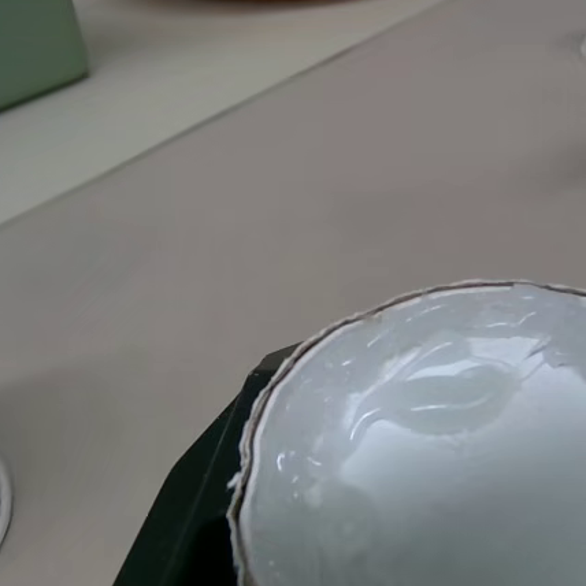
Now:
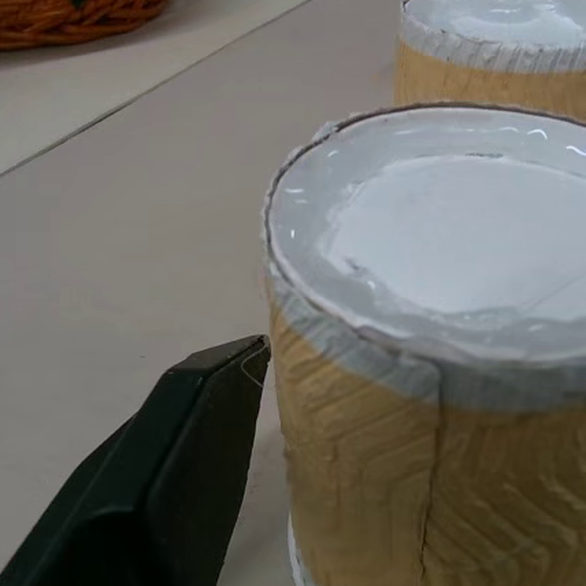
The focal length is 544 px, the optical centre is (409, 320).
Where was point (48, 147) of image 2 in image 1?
[292, 75]
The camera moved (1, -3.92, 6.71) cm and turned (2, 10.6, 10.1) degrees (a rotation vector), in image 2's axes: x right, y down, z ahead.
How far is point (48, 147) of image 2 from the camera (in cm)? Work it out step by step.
In image 1: (292, 75)
Lens distortion: small
Without the rotation = (292, 75) rotated by (-2, -10.6, -10.1) degrees = (141, 117)
Disparity in x = 141 − 48 = 93 px
Pixels from centre = 141 − 409 = -268 px
Depth = (focal length × move right − pixels from centre × move ahead) ÷ disparity = (544 × 1 − (-268) × 6.71) ÷ 93 = (544 − (-1798.28)) ÷ 93 = 2342.28 ÷ 93 = 25.2 cm
